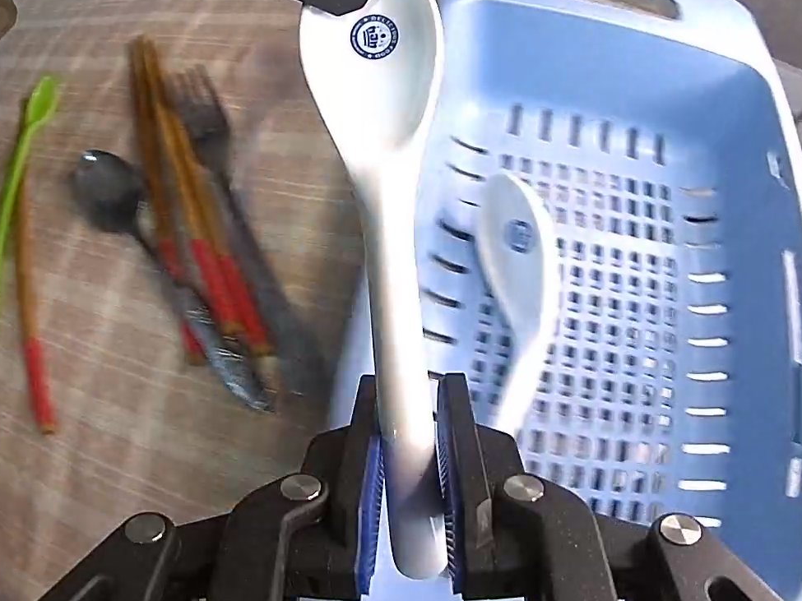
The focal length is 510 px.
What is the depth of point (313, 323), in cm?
19.9
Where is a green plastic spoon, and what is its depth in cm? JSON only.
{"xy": [40, 108], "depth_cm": 24.4}
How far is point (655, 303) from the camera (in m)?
0.23
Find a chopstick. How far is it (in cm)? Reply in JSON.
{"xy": [40, 400], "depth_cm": 17.7}
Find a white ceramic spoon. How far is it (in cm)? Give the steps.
Position in the image: (516, 230)
Opposite edges: (509, 173), (530, 405)
Apparent size = sqrt((530 - 509)**2 + (405 - 173)**2) = 233 px
Physical size ~ 10.1 cm
Distance = focal length * physical size / apparent size = 510 * 10.1 / 233 = 22.1 cm
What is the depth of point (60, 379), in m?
0.18
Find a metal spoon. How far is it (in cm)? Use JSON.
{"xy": [104, 182], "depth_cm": 21.7}
